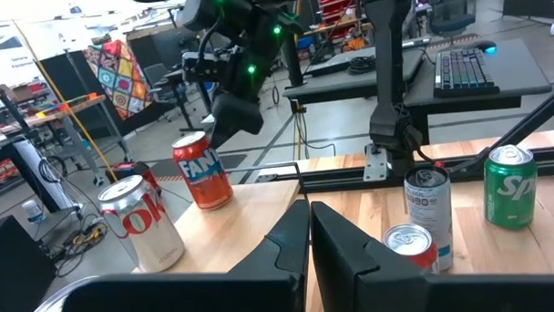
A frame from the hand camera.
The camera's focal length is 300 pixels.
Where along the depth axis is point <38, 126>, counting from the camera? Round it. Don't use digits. three hundred fifty-six centimetres
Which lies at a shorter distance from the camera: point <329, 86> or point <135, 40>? point <329, 86>
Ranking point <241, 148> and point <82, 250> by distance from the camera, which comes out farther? point <241, 148>
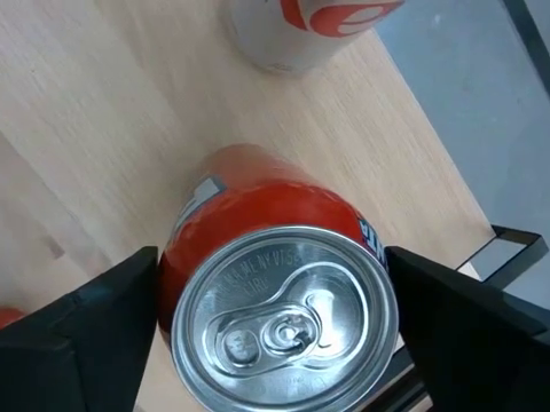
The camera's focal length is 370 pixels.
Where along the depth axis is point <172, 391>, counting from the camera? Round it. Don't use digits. thirty-six centimetres
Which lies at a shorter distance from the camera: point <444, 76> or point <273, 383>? point <273, 383>
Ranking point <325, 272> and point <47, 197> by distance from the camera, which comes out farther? point <47, 197>
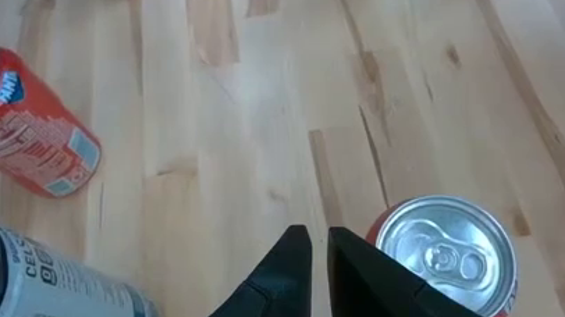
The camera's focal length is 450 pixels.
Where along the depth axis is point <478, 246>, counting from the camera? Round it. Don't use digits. eighteen centimetres
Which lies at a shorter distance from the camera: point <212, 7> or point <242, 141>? point <242, 141>
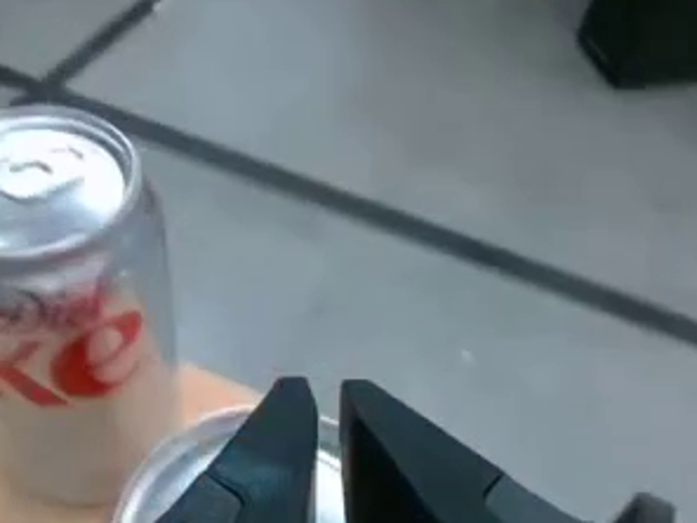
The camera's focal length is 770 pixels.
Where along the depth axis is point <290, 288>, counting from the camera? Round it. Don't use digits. one hundred sixty-one centimetres
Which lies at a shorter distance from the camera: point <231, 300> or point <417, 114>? point <231, 300>
